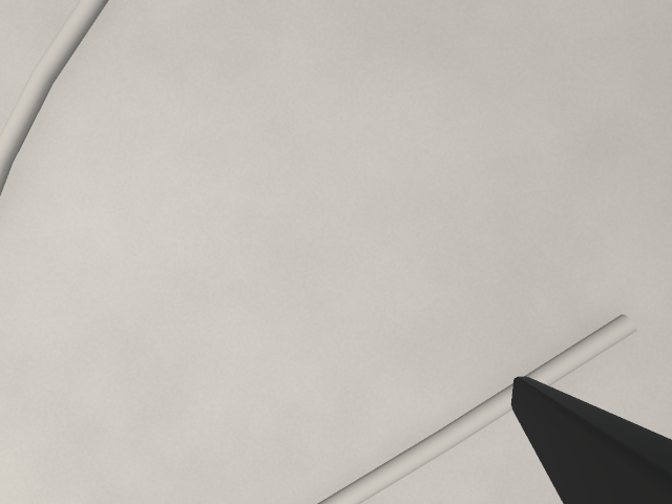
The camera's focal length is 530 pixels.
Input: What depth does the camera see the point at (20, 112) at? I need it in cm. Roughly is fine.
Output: roughly 12 cm
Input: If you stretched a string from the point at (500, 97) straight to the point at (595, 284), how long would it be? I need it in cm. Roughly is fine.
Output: roughly 5 cm
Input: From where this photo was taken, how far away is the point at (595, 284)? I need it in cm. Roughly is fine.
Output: roughly 14 cm
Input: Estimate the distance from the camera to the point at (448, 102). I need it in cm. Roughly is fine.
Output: roughly 14 cm
